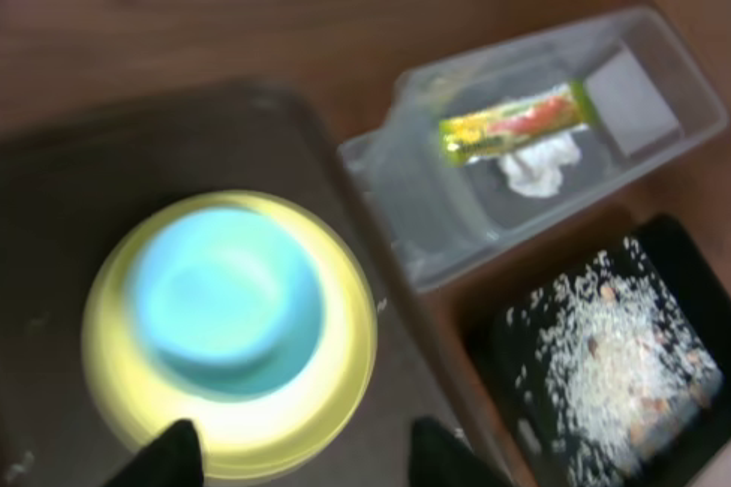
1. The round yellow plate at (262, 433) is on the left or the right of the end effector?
left
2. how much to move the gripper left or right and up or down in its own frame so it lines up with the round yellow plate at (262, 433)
2.3 cm left / 16.3 cm down
